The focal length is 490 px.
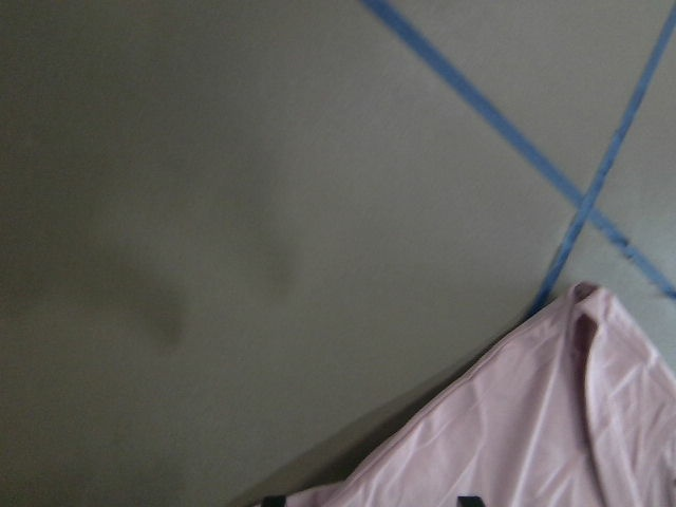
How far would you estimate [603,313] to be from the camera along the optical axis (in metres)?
0.30

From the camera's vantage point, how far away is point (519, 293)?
0.27 metres

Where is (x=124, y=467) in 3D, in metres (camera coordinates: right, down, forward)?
(-0.087, 0.085, 0.198)

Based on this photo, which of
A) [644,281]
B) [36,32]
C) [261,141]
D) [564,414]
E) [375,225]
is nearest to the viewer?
[36,32]

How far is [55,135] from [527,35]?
22.4cm

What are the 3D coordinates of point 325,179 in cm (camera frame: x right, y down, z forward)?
(-0.6, -3.4, 21.7)

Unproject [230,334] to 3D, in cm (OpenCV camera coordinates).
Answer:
(-4.6, 3.3, 20.9)

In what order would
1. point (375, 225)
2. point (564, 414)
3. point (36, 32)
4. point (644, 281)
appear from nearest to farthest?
point (36, 32) → point (375, 225) → point (564, 414) → point (644, 281)

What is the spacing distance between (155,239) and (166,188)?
2.0 cm

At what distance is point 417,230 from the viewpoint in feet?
0.79

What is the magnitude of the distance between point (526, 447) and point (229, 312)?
0.19 metres

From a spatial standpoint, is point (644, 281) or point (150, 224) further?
point (644, 281)

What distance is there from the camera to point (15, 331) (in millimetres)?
175

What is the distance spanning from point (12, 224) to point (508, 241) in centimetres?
22.7

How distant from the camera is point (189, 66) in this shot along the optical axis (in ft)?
0.62

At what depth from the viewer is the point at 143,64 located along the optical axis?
0.18 meters

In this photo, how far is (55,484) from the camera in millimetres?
188

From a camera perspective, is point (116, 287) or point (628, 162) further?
point (628, 162)

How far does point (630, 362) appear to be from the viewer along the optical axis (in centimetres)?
32.0

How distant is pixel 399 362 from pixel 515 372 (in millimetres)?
78

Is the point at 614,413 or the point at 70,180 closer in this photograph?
the point at 70,180

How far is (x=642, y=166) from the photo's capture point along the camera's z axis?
0.30 m

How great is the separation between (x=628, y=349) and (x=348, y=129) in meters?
0.24
